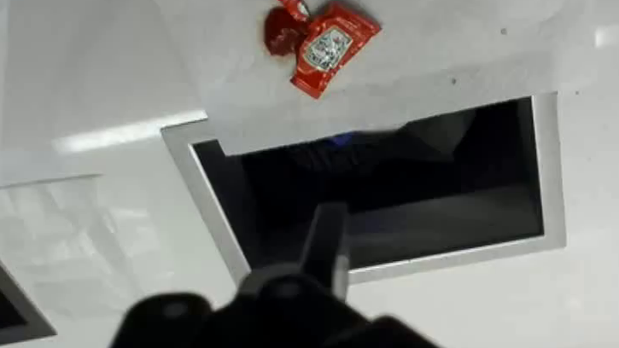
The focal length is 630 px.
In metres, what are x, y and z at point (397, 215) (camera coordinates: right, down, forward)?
(0.076, 0.036, 0.533)

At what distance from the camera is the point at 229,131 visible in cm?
47.4

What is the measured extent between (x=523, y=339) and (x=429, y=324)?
9.5 cm

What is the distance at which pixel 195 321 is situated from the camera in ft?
0.356

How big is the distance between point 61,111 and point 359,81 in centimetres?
21.4

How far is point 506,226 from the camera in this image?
1.703 ft

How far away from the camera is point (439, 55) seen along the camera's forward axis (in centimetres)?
42.3

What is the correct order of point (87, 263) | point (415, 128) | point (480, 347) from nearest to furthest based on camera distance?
point (415, 128) < point (87, 263) < point (480, 347)

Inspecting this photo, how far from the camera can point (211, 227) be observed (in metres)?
0.530

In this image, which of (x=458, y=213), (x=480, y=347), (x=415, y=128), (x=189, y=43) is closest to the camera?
(x=189, y=43)

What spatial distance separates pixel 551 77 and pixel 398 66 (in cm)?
10.9

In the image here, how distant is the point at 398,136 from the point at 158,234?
0.213 metres

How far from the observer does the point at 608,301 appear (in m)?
0.552

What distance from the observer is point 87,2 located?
425 mm

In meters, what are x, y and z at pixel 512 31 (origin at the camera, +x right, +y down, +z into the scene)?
(0.137, -0.096, 0.408)

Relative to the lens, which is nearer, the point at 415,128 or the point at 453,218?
the point at 415,128

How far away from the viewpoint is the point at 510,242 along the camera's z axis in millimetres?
521

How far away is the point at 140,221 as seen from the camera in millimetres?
531

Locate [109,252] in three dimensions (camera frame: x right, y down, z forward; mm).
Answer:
(-164, 66, 554)

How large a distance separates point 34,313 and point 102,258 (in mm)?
103

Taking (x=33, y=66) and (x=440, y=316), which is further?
(x=440, y=316)

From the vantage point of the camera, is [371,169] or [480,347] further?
[480,347]

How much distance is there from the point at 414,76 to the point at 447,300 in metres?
0.232
